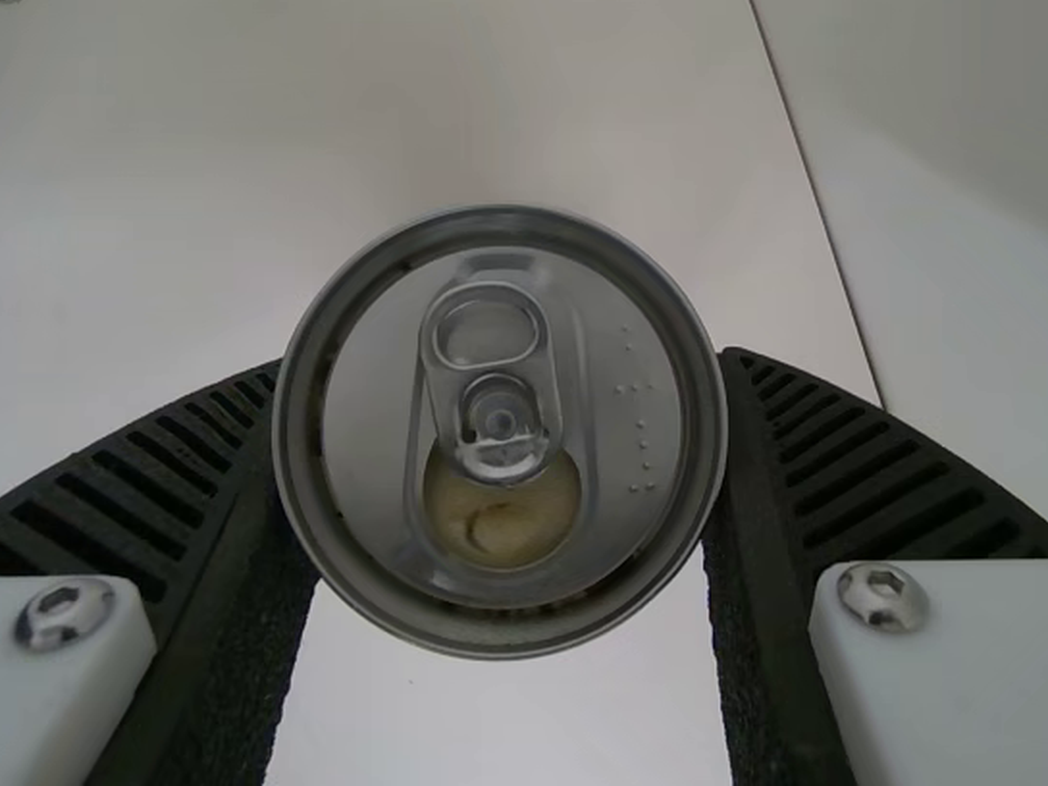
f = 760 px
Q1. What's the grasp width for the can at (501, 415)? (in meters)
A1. Probably around 0.054 meters.

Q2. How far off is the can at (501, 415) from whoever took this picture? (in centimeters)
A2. Approximately 8.8 centimeters.

